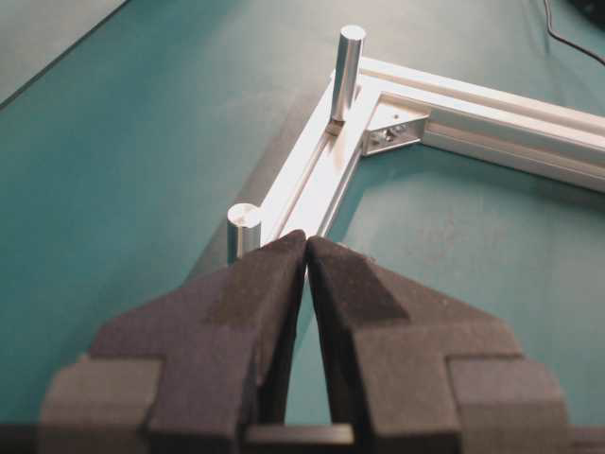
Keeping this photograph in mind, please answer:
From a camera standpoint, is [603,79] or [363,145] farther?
[603,79]

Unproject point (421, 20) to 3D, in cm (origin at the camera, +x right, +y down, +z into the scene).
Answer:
(9.9, -15.6, 46.0)

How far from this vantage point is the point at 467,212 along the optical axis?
1.046 ft

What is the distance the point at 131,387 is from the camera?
0.069 meters

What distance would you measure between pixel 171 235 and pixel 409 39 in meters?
0.248

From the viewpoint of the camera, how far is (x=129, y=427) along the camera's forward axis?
65 millimetres

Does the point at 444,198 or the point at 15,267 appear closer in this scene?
the point at 15,267

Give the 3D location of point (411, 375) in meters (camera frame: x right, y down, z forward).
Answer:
(0.014, 0.018, 0.070)

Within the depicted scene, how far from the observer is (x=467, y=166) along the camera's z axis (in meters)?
0.344

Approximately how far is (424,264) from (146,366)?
23.6cm

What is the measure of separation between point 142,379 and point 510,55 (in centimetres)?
42.6

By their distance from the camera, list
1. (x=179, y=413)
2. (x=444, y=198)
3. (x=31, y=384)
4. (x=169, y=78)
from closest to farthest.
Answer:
1. (x=179, y=413)
2. (x=31, y=384)
3. (x=444, y=198)
4. (x=169, y=78)

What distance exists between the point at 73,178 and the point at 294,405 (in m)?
0.173

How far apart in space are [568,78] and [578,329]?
0.216 meters

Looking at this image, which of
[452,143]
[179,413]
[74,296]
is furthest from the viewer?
[452,143]

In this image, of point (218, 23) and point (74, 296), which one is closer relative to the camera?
point (74, 296)

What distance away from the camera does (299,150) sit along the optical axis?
31.6 cm

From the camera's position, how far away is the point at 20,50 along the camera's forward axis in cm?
39.5

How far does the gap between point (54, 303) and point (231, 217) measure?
0.118 metres

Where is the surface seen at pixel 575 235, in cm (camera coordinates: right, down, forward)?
(14.7, 0.7, 31.1)

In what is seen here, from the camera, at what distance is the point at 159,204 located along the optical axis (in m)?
0.311

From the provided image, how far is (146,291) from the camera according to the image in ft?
0.899

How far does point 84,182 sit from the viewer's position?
1.049ft
